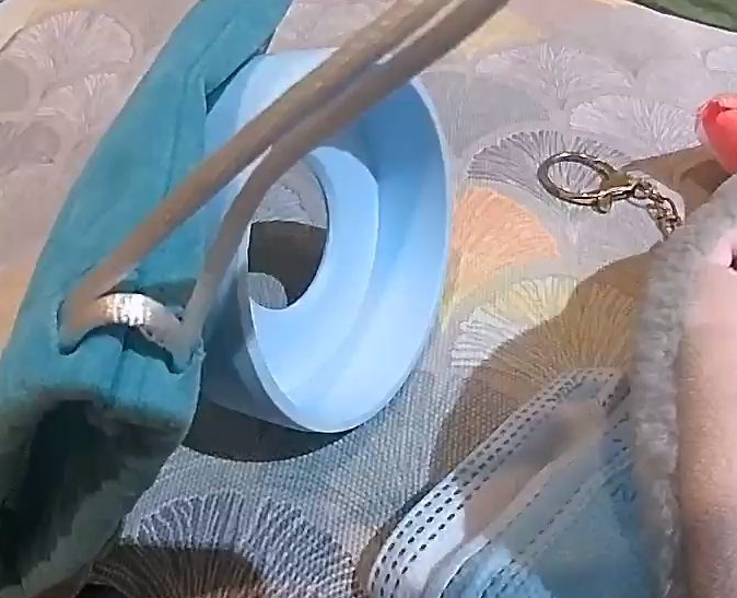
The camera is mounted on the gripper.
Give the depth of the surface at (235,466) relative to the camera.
around 12.3cm
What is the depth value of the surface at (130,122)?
around 7.9cm
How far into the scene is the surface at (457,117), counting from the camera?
around 20.5cm
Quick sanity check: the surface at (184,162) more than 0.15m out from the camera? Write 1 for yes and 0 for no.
0
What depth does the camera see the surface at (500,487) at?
around 11.0cm
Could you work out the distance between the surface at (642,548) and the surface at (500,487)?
around 3.5cm
